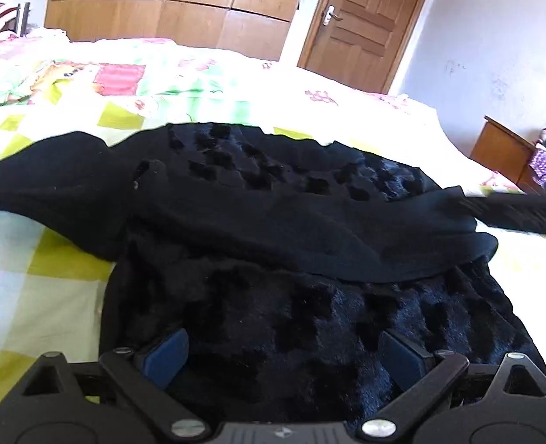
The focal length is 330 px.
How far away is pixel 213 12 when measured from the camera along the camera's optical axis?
168.1 centimetres

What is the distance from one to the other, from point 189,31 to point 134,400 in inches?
83.73

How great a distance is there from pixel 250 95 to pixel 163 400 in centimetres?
47.5

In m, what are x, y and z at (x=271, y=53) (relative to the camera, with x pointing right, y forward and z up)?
(-0.017, 1.926, 1.109)

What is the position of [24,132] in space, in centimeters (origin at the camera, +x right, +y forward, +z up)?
(-23.6, 23.5, 9.3)

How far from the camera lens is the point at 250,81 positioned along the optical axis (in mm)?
556

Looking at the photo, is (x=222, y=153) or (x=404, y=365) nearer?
(x=404, y=365)

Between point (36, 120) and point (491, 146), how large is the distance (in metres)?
1.59

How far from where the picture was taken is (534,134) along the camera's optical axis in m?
1.36

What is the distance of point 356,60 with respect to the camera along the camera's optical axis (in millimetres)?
2480

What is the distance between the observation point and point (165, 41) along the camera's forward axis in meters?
0.73

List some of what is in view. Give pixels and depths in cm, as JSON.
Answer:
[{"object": "black fuzzy garment", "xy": [280, 224], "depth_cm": 23.4}, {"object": "cluttered wooden side table", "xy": [504, 150], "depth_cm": 115.3}]

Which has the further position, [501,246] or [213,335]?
[501,246]

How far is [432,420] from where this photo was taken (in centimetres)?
5.4

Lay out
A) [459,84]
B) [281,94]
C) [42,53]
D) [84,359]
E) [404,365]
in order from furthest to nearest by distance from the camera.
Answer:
[459,84] > [42,53] > [281,94] > [84,359] > [404,365]

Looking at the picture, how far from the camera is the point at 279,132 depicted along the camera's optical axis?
0.41m

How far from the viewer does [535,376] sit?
0.06 metres

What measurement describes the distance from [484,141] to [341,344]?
1533mm
